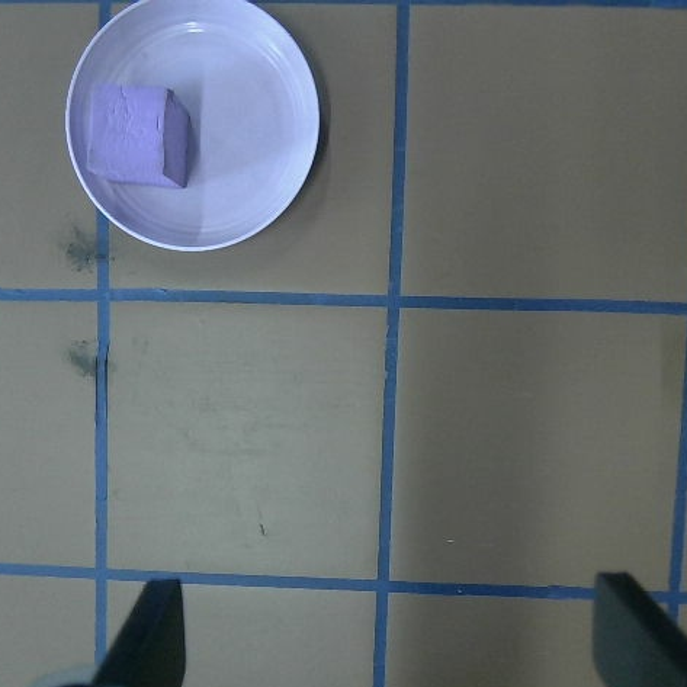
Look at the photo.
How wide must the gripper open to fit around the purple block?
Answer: 7.2 cm, roughly.
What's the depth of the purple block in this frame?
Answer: Depth: 48.5 cm.
